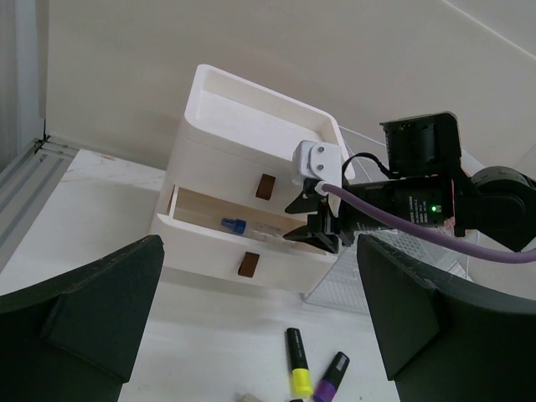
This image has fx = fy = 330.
From the end effector fingertips to the yellow highlighter near [302, 384] it is 0.405 meters.
The side-to-side move that centers the gripper on the purple highlighter near [327, 389] is 0.089 meters right.
The gripper's remaining advance to be level with the purple highlighter near [327, 389] is 0.008 meters.
